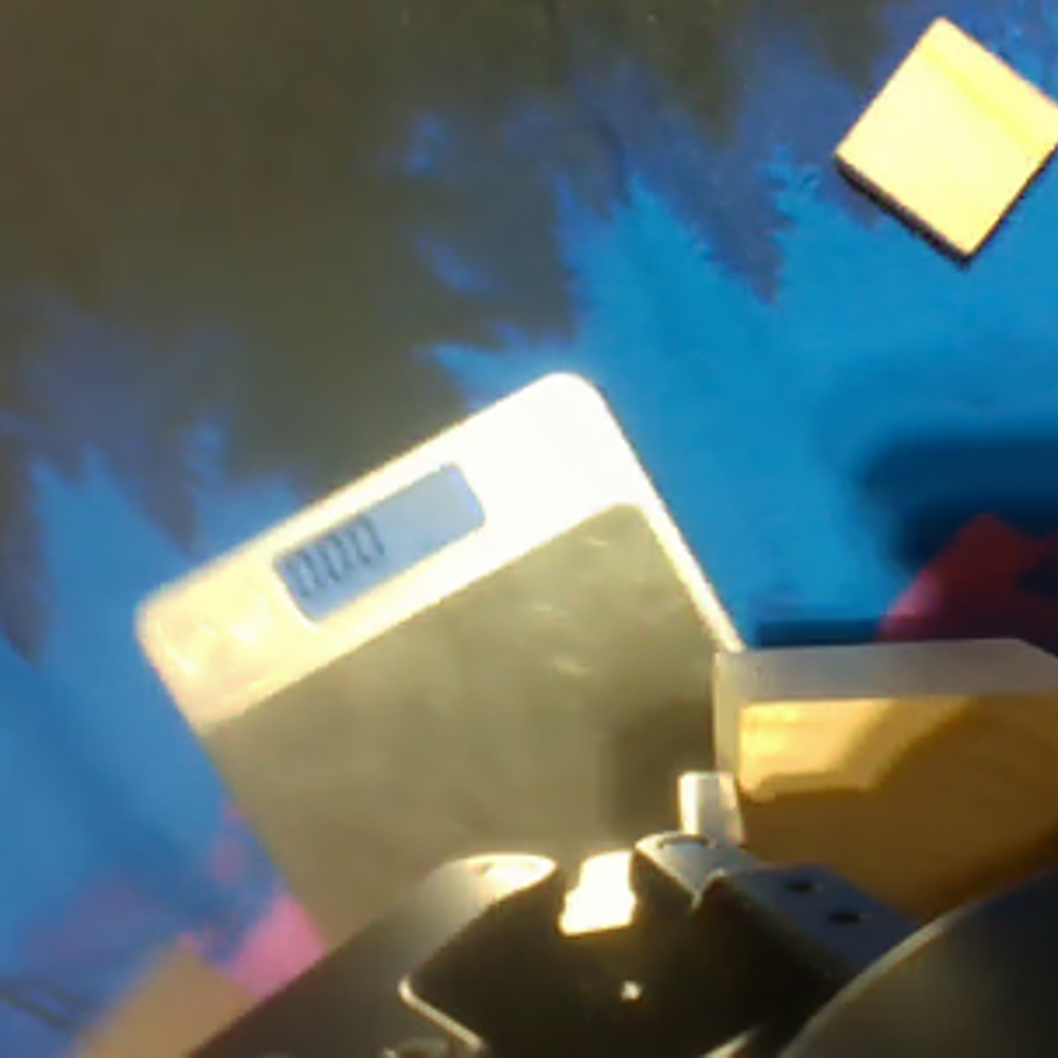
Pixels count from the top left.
Starting from the centre of the picture, which direction leads away from the tiny tan block at (954, 137), left or right?
A: right B: left

B

If the camera pans steadily, which direction, right or left, makes the tiny tan block at (954, 137) drop out of view soonest?
A: left B: right

A

